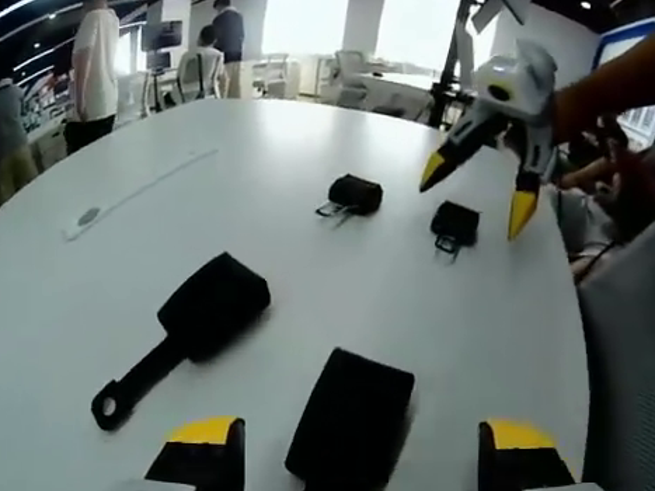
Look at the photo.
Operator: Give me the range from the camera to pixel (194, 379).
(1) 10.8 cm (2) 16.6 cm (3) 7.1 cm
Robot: 2
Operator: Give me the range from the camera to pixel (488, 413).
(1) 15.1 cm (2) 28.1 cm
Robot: 1
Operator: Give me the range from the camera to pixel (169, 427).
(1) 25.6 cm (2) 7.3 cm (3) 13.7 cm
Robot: 3
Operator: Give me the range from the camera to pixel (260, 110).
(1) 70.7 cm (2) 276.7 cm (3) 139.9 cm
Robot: 1
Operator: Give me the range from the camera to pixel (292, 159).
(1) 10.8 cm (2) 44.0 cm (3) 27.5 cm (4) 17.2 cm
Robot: 2
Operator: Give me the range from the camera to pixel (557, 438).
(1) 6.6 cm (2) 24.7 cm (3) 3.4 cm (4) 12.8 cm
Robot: 4
